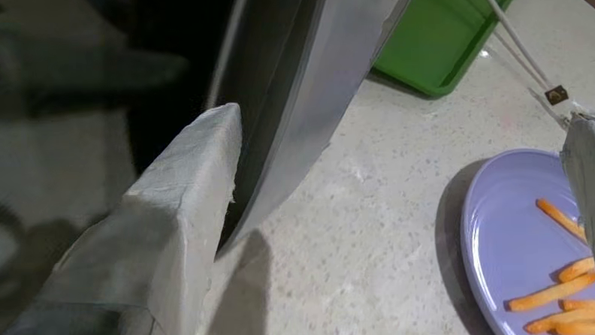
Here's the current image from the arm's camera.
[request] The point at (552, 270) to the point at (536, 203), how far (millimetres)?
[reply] roughly 53 mm
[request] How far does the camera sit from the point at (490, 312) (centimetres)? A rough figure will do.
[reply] 28 cm or so.
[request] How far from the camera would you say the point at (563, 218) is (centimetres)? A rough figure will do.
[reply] Estimated at 36 cm.
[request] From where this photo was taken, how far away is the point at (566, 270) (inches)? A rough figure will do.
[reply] It's about 13 in away.
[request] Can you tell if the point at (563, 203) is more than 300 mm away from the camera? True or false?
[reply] True
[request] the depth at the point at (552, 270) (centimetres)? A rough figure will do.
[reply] Estimated at 34 cm.
